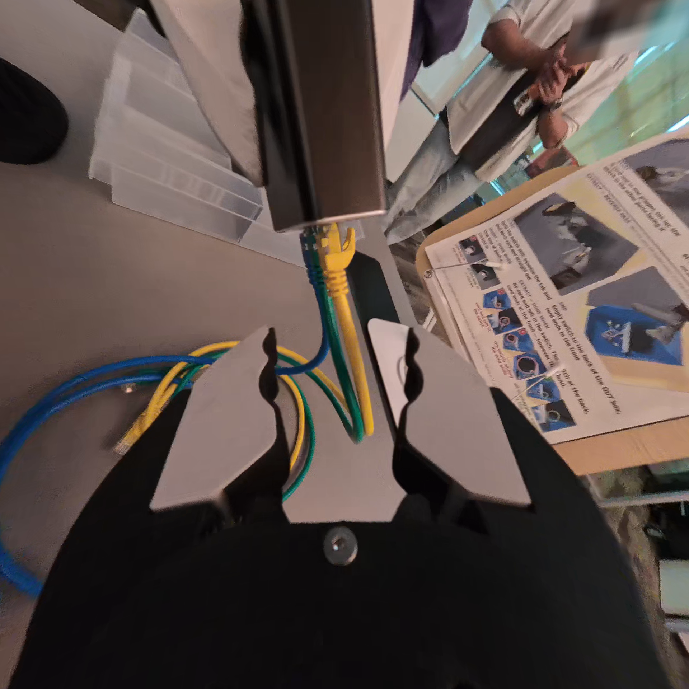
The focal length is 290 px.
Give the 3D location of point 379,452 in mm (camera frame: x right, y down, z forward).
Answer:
(46, 143, 382)

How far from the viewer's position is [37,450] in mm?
192

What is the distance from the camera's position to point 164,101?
0.382m

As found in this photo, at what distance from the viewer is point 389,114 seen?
0.100 m

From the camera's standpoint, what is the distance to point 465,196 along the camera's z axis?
1500 millimetres

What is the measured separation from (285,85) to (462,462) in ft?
0.338

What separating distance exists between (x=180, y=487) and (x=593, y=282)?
0.407 metres

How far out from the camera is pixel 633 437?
0.882ft

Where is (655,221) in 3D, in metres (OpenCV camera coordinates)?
(0.323, -0.128, 0.300)

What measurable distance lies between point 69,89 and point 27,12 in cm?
12.2

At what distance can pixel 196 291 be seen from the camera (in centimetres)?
31.9

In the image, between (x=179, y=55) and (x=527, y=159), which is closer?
(x=179, y=55)

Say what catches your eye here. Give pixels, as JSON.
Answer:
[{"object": "yellow cord", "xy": [341, 290]}]

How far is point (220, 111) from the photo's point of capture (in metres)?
0.089

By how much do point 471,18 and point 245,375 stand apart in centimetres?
355.5

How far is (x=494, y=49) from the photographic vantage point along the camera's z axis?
108.8 centimetres

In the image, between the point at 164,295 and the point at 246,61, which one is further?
the point at 164,295

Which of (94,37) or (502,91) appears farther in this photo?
(502,91)
